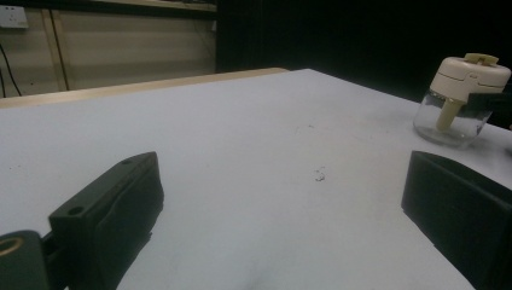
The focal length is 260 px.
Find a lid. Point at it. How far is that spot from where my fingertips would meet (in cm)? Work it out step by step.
Where the fingertips would meet: at (278, 162), depth ≈ 11.4 cm
Lid: at (467, 75), depth ≈ 34.3 cm
Forward = object depth - fingertip depth = 34.3 - 11.4 = 22.9 cm
Right of the fingertips ≈ 27.0 cm
Down from the fingertips ≈ -9.9 cm
Straight-line distance = √(forward² + right² + down²) = √(22.9² + 27.0² + (-9.9)²) = 36.8 cm
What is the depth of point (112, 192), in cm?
6.7
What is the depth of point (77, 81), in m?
1.38
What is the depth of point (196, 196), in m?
0.22
